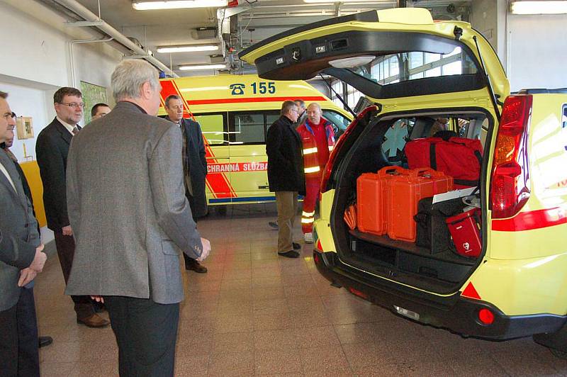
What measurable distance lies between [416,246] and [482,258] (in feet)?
2.37

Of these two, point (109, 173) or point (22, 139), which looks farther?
point (22, 139)

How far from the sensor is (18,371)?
214cm

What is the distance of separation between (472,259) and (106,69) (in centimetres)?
961

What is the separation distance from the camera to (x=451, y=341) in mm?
3078

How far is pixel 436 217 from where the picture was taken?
9.27 feet

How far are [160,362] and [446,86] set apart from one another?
2.14 metres

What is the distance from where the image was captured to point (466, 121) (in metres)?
5.39

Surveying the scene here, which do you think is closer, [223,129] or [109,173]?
[109,173]

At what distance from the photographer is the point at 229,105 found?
7.63m

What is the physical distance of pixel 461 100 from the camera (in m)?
2.62

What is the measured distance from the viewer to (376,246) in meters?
3.21

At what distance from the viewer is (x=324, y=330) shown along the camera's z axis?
3328 mm

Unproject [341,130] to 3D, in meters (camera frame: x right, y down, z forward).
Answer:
(0.95, -0.95, 7.43)

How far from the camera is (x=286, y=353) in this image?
119 inches

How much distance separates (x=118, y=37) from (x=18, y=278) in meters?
7.58

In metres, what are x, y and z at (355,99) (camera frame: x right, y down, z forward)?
(2.84, -3.51, 17.97)

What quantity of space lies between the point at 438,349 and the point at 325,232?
1.06 meters

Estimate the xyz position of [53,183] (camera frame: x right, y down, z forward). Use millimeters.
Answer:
(-1674, -34, 3316)

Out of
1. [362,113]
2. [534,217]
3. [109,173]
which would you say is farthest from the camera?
[362,113]

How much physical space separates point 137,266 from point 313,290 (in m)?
2.58

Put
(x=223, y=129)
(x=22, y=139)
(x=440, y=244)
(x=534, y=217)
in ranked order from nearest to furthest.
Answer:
(x=534, y=217)
(x=440, y=244)
(x=22, y=139)
(x=223, y=129)
